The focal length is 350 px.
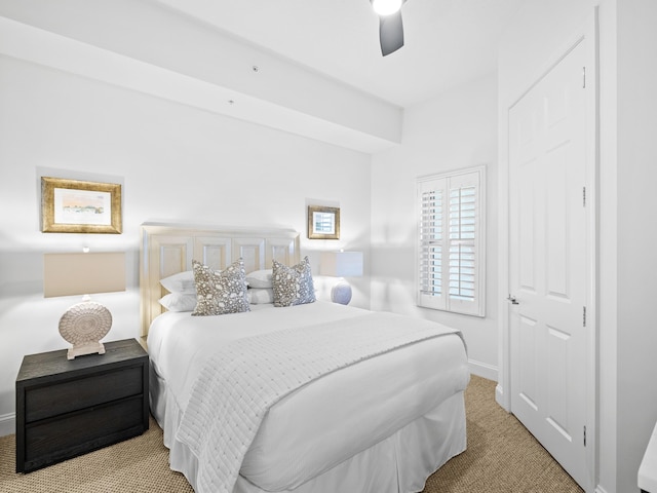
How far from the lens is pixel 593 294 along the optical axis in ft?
5.72

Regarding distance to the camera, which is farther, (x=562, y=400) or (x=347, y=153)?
(x=347, y=153)

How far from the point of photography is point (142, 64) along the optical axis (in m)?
2.50

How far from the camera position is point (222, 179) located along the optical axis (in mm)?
3469

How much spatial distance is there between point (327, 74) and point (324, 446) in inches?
130

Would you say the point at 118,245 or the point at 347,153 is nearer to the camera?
the point at 118,245

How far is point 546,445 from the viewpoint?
2203 millimetres

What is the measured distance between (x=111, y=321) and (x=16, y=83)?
180 cm

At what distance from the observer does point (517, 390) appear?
2.59m

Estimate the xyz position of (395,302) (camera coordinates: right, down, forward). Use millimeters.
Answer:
(871, 724, 4484)

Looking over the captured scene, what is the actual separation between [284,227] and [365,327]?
2.01 metres

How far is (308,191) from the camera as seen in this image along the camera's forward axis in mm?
4176

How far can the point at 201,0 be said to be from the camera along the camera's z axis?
243 centimetres

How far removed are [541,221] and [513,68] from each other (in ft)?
4.21

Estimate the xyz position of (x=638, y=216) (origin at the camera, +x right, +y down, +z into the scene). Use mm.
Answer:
(1408, -138, 1576)

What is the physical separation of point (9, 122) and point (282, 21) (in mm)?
2076

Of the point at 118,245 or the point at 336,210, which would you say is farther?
the point at 336,210

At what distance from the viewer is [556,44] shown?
2.12m

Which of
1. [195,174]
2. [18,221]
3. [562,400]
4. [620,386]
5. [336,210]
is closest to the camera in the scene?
[620,386]

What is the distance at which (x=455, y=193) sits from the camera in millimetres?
3781

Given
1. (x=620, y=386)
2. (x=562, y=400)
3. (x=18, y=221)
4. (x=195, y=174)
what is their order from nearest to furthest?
(x=620, y=386) → (x=562, y=400) → (x=18, y=221) → (x=195, y=174)

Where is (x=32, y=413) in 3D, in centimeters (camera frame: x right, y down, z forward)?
(-172, 97, 201)

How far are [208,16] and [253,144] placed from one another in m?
1.26
